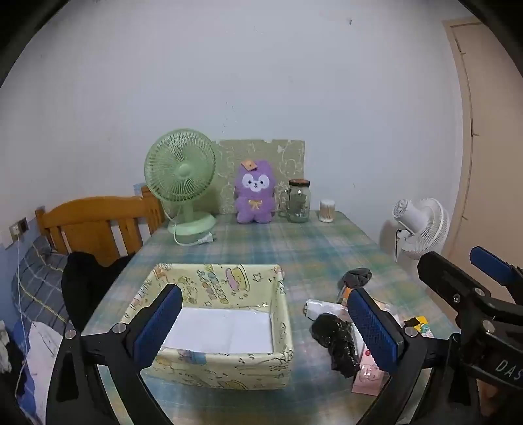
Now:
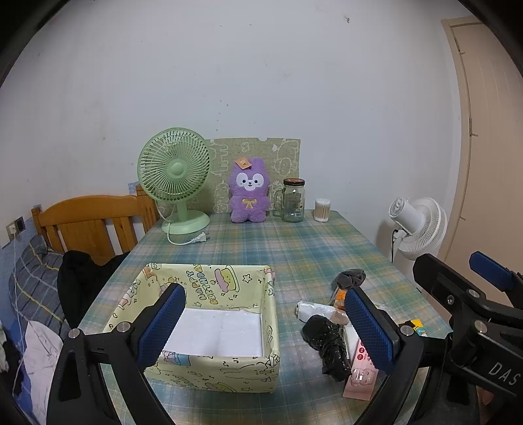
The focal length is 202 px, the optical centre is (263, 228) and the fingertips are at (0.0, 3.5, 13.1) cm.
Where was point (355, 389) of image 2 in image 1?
[364, 385]
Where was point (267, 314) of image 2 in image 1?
[279, 312]
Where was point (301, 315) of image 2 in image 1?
[310, 314]
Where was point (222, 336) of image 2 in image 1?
[233, 335]
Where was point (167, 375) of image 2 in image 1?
[181, 374]
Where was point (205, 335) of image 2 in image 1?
[216, 334]
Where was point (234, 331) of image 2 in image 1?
[245, 330]
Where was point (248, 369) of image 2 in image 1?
[263, 365]
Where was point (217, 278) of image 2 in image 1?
[228, 278]
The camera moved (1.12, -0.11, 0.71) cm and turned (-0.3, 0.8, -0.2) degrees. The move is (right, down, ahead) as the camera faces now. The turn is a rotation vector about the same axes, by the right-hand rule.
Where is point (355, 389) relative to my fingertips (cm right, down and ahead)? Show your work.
Match in image 1: (364, 385)
Lens distortion: too large to triangulate
Depth ≈ 17.5 cm
Right of the camera ≈ 11.8 cm
Down from the camera ≈ 20.6 cm
Offset = (right, down, depth) - fingertips = (11.8, 20.6, 17.5) - (0.0, 3.5, 13.1) = (11.8, 17.1, 4.4) cm
Between the fingers? no
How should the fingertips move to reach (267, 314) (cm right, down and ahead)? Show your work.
Match in image 1: (279, 312)
Lens distortion: small
Without the rotation = (279, 312) rotated by (0.3, -0.8, 0.2) degrees = (276, 311)
Shift in x = 276 - 267 = 9 px, too small to triangulate
Depth ≈ 22.2 cm
Right of the camera ≈ 0.4 cm
Down from the camera ≈ 10.1 cm
Offset = (right, down, depth) - fingertips = (0.4, 10.1, 22.2) - (0.0, 3.5, 13.1) = (0.4, 6.6, 9.1) cm
Between the fingers? no
